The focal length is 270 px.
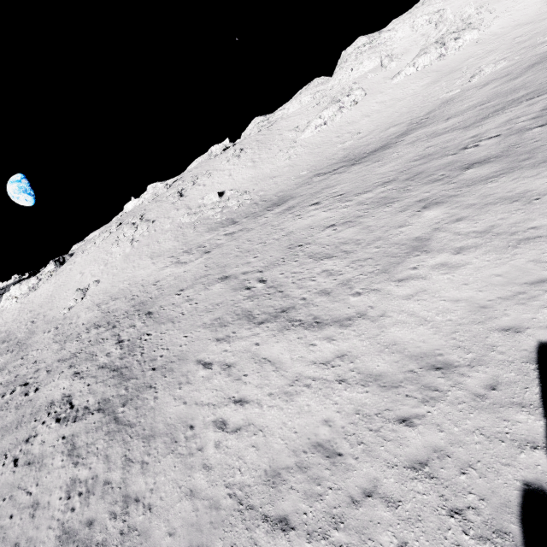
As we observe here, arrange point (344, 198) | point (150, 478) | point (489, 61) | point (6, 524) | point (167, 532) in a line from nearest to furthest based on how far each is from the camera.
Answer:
1. point (167, 532)
2. point (150, 478)
3. point (6, 524)
4. point (344, 198)
5. point (489, 61)

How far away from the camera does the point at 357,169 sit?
26.1 metres

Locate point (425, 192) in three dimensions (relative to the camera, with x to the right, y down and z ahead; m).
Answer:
(8.87, -4.72, 15.99)

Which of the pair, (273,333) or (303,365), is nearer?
(303,365)

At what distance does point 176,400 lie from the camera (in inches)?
475

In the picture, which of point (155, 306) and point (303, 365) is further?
point (155, 306)

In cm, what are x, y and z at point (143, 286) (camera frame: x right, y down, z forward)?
(-1331, 135, 2794)

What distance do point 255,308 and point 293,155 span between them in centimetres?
3303

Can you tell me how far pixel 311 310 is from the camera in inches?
510

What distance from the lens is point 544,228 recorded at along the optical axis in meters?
9.99

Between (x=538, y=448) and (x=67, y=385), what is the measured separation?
2206cm

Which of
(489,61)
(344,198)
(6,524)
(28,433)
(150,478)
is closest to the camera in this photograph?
(150,478)

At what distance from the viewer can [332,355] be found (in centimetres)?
1038

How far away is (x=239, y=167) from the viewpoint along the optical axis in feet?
148

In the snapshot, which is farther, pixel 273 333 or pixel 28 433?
pixel 28 433

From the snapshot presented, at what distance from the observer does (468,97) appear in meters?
28.1

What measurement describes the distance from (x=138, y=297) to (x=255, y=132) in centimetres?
4492

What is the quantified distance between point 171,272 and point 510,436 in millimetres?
26538

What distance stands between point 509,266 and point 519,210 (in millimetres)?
3287

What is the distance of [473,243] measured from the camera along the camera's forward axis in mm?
11195

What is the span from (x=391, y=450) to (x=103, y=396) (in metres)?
14.3

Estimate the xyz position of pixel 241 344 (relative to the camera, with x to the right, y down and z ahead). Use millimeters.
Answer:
(-1555, 3420, 13266)

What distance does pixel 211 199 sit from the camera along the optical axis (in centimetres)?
3934
